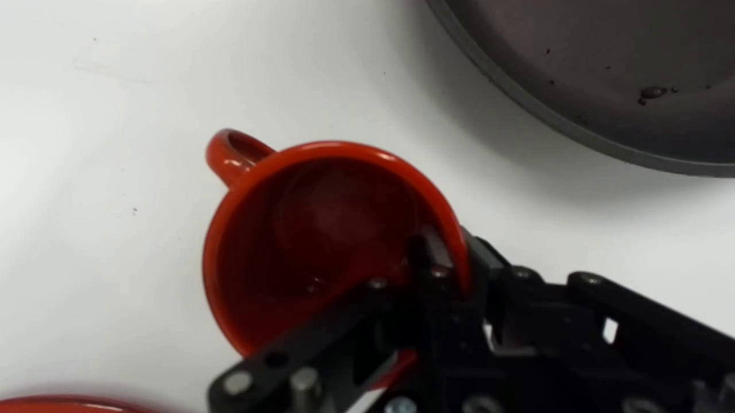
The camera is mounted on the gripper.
- the cup near (337, 206) vs point (490, 90), which is further away
- point (490, 90)
- Give the depth of point (448, 322) relative to the camera.
- 98 mm
- For this image, determine the depth of point (291, 140).
- 225 mm
- Point (41, 311) to the cup near (337, 206), how far?
- 171 mm
- Please estimate how far point (291, 140) lies from point (448, 322).
- 153 mm
- the depth at point (41, 311)?
- 225 mm
- Distance of point (72, 228) from the lens?
- 223 mm
- Length of the straight line joining point (628, 86) and point (314, 124)?
- 171 mm
